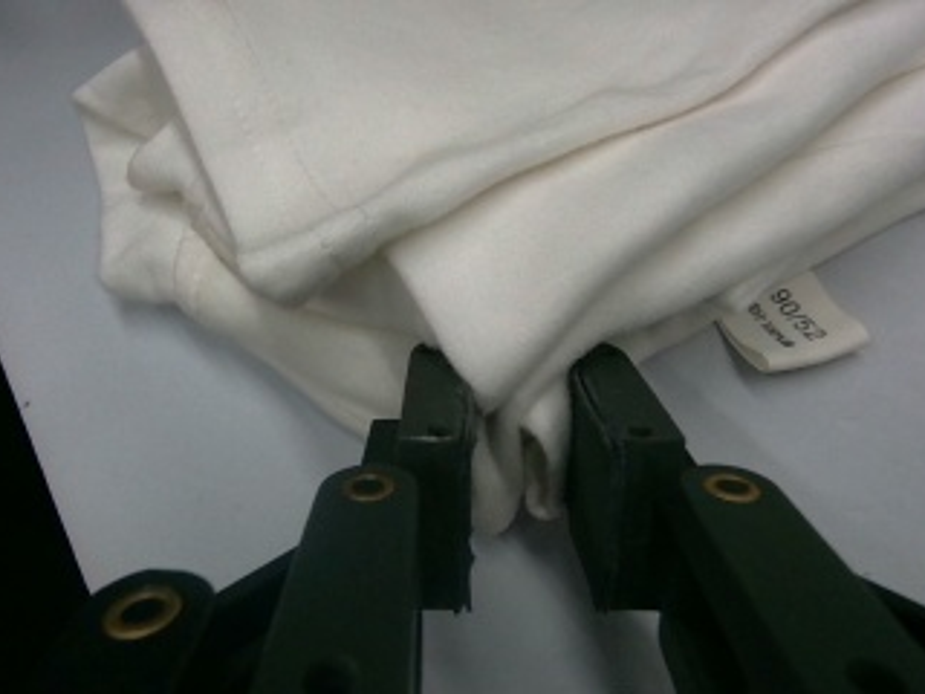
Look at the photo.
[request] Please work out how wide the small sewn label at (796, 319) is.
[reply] About 0.02 m.
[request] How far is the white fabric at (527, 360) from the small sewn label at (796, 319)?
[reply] About 0.04 m.
